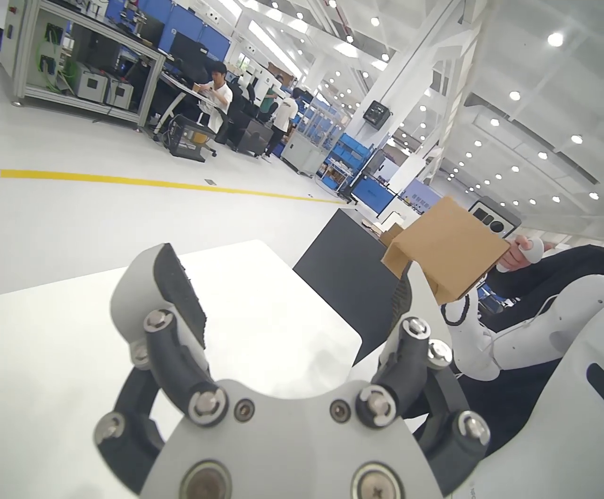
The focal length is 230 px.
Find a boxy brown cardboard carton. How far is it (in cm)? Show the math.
Position in the image: (451, 245)
Endpoints: (409, 225), (478, 280)
Apparent size = √((478 - 409)² + (280 - 225)²) = 88 px
Actual size ≈ 8.1 cm
Distance from the camera = focal length × actual size / apparent size = 230 × 8.1 / 88 = 21.2 cm
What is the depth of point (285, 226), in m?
3.052
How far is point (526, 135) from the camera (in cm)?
464.1
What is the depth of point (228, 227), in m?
2.219
